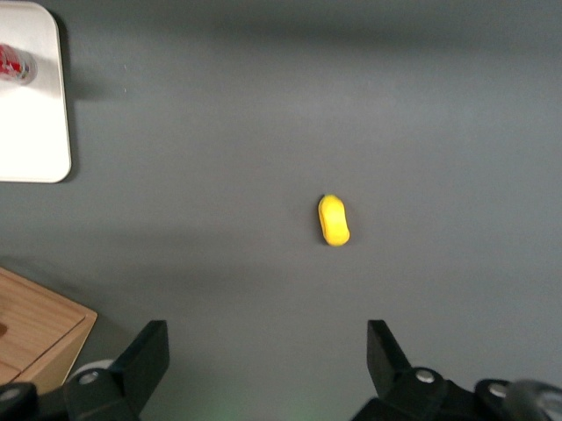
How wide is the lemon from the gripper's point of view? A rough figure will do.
Approximately 4 cm.
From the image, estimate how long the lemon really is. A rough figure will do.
Approximately 9 cm.
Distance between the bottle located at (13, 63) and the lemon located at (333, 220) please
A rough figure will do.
Approximately 52 cm.
